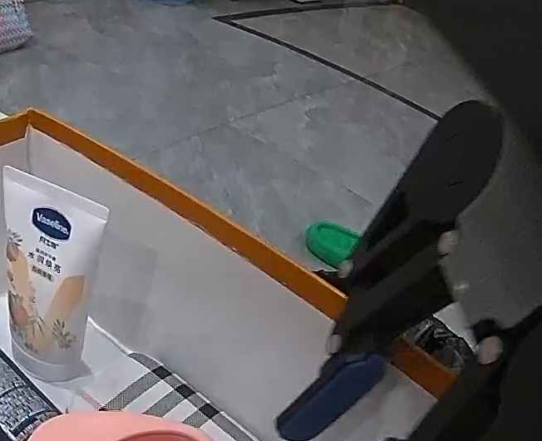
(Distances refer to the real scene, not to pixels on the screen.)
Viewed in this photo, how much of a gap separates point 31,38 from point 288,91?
0.77 m

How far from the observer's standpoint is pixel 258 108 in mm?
1694

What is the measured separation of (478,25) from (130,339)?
28.1 centimetres

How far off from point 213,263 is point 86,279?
0.196 feet

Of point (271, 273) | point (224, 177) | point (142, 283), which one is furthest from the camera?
point (224, 177)

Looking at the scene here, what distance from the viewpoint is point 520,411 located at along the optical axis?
13.3cm

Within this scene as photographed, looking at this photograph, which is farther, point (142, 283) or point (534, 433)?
point (142, 283)

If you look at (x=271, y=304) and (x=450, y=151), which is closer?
(x=450, y=151)

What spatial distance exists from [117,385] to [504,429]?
0.697 ft

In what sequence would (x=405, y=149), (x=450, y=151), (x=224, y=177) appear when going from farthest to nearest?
(x=405, y=149), (x=224, y=177), (x=450, y=151)

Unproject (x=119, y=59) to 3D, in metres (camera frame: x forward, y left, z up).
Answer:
(1.762, 0.419, 0.484)

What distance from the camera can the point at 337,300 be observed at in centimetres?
24.7

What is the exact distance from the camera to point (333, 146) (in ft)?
5.37

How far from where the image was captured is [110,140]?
1364 millimetres

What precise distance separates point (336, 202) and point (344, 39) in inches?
51.80

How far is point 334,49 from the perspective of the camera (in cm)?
234.1

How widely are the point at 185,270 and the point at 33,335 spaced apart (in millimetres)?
86

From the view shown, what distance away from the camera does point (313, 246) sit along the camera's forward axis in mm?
1189

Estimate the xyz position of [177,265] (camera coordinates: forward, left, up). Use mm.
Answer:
(294, 44, -22)

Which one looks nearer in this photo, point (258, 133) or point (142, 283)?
point (142, 283)

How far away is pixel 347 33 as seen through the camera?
2.58m

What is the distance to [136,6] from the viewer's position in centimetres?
224.1

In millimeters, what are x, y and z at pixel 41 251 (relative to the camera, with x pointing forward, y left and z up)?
(277, 106, -13)
